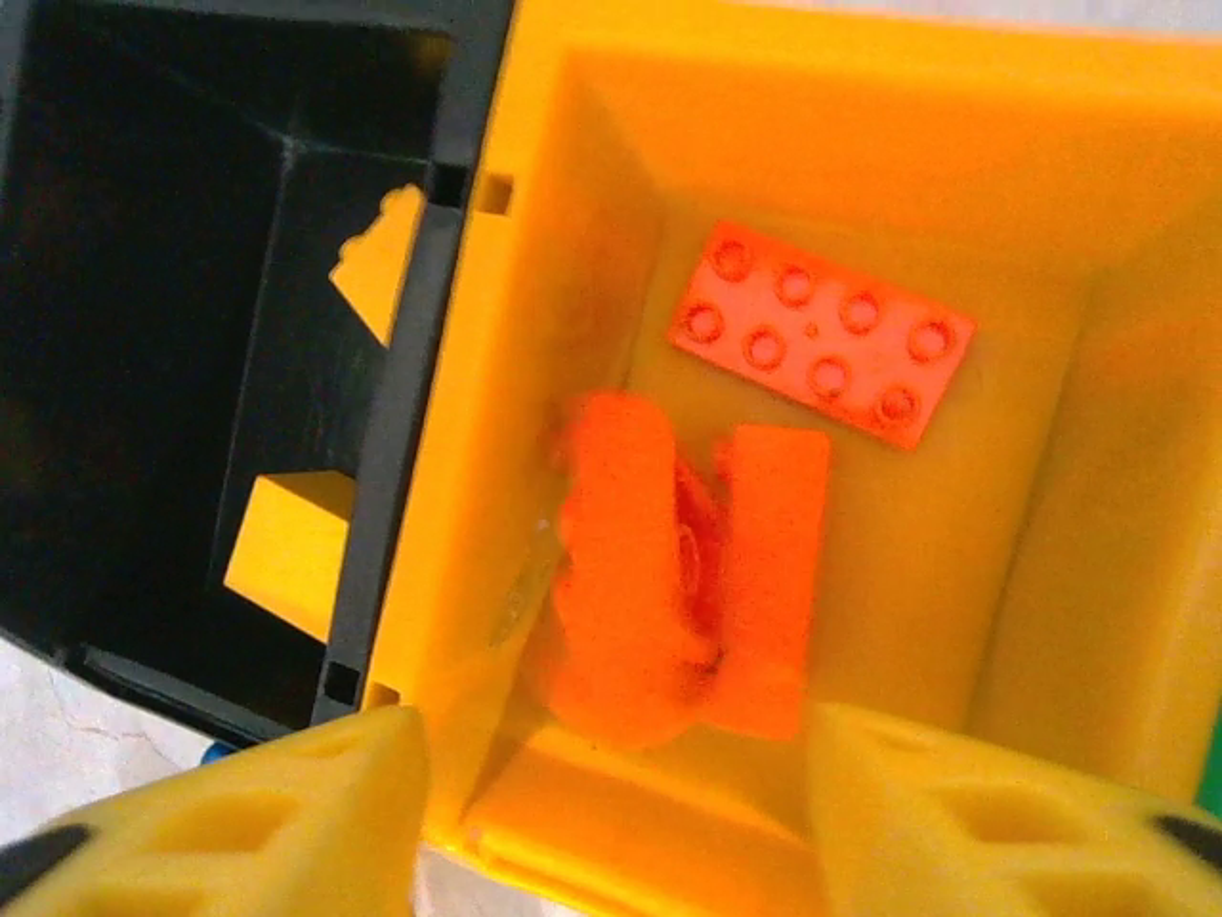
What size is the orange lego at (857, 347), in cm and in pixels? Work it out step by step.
Real size ≈ 6.2 cm
Endpoints: (695, 275), (946, 387)
Size in pixels = √((946 − 695)² + (387 − 275)²) = 275 px
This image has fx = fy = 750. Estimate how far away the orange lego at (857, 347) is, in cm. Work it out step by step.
Depth = focal length × real size / size in pixels = 750 × 6.2 / 275 = 16.9 cm
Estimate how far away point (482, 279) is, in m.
0.12
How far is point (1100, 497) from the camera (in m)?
0.13
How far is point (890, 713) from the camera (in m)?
0.18
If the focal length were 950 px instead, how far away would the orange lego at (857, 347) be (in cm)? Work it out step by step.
Depth = focal length × real size / size in pixels = 950 × 6.2 / 275 = 21.4 cm
